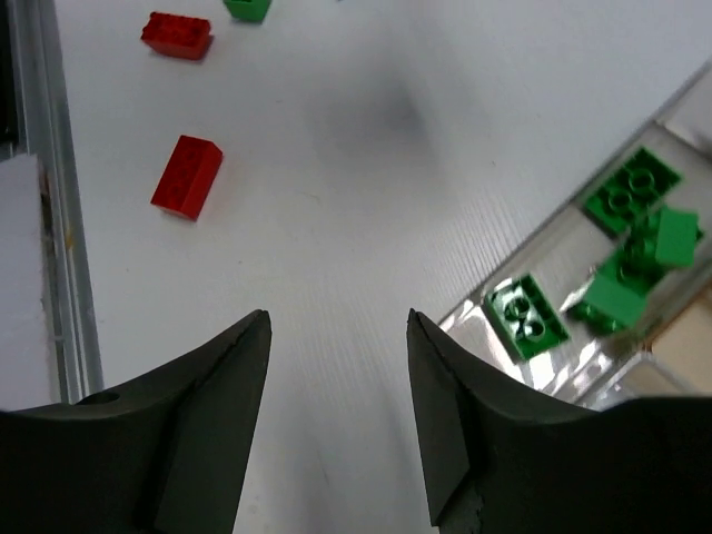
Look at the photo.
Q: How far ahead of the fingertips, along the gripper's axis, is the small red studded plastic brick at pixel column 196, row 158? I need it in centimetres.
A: 21.2 cm.
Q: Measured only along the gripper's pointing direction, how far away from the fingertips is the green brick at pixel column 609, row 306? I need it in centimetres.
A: 6.3 cm.
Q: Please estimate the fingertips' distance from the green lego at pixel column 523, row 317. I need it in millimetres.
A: 165 mm.
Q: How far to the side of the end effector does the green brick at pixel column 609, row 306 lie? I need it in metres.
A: Right by 0.152 m.
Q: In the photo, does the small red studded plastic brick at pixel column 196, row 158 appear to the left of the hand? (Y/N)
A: Y.
